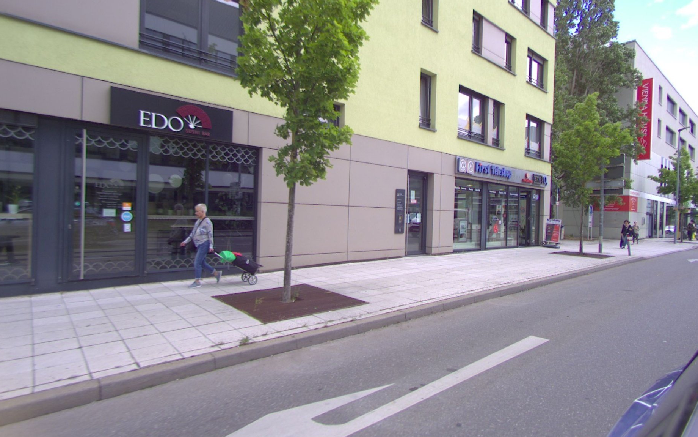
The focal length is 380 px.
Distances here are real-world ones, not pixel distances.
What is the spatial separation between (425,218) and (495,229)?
470 centimetres

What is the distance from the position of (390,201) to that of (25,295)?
28.8ft

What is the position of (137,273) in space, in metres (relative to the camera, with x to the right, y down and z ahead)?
(-4.16, 1.03, 7.35)

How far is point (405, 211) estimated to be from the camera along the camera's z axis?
12.0 meters

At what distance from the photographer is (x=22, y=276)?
6.35 meters

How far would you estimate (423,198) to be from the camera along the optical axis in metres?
13.3

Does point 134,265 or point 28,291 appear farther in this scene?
point 134,265

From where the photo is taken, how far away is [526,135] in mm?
17364

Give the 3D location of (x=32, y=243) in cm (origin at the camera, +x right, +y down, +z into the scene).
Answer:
(-539, 42, 635)

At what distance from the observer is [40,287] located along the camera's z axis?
21.0 ft

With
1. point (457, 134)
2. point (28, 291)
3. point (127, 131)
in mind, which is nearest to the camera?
point (28, 291)

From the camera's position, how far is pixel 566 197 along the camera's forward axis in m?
27.8

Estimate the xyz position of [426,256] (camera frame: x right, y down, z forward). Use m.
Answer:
(2.54, 1.20, 12.42)

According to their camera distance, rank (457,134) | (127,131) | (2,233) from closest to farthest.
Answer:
1. (127,131)
2. (2,233)
3. (457,134)

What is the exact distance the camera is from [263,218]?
29.1ft

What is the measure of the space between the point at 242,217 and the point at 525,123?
14.3m

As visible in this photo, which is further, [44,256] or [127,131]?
[127,131]

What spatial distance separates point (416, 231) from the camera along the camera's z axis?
14.5 meters

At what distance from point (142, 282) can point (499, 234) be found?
48.7 feet

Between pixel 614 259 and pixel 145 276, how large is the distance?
1486 centimetres

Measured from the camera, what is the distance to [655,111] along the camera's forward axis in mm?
33046

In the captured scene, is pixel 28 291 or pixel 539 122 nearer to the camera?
pixel 28 291

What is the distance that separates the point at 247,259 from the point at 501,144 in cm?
1289
